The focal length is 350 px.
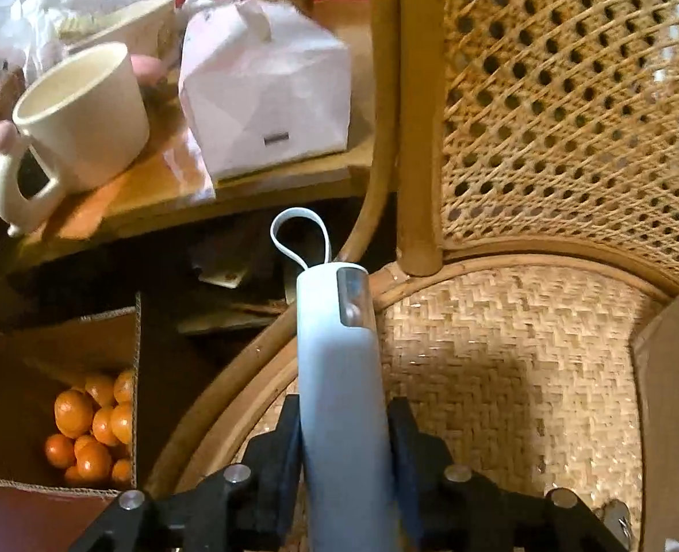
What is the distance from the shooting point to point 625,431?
5.10 inches

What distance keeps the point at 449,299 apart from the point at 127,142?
9.99 inches

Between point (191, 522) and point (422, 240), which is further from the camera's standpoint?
point (422, 240)

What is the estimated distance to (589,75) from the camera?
10.9 centimetres

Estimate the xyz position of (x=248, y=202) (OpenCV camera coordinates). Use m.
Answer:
(-0.060, -0.050, 0.229)

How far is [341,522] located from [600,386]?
0.155 metres

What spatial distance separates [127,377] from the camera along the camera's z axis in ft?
1.507

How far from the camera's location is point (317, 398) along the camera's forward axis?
105 millimetres

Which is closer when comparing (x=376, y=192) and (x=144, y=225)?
(x=376, y=192)

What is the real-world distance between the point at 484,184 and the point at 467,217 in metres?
0.020

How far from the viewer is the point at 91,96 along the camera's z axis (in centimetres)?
16.9

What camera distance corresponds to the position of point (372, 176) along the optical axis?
0.156 meters

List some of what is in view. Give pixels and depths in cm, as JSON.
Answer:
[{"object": "woven chair seat", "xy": [495, 354], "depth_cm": 15.9}, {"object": "white tissue pack", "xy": [265, 95], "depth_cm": 17.9}, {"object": "cream mug", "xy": [81, 112], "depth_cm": 17.1}]

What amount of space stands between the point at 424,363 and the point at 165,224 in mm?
191

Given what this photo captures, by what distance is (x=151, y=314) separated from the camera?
0.333 meters

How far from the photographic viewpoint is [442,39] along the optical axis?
0.107 meters

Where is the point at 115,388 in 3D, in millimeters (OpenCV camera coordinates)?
(-357, 168, 461)

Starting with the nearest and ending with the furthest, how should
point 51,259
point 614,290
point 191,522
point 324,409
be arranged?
point 191,522
point 324,409
point 614,290
point 51,259
